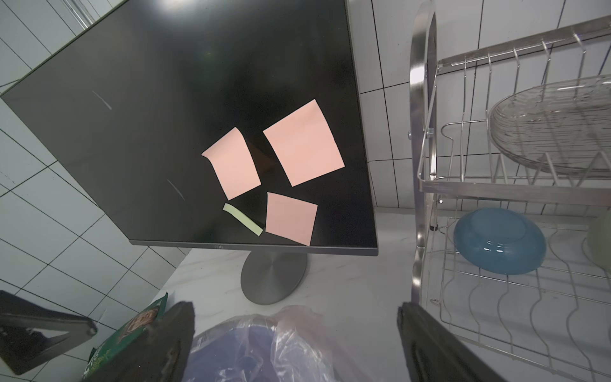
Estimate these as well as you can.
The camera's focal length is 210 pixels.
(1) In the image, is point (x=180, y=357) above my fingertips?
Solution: No
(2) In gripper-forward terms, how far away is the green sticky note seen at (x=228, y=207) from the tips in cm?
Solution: 25 centimeters
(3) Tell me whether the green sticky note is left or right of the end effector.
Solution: Left
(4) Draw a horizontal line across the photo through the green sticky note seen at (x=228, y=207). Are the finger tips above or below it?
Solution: Below
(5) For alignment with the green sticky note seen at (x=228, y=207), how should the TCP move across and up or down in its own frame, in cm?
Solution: 12 centimeters to the left and 10 centimeters down
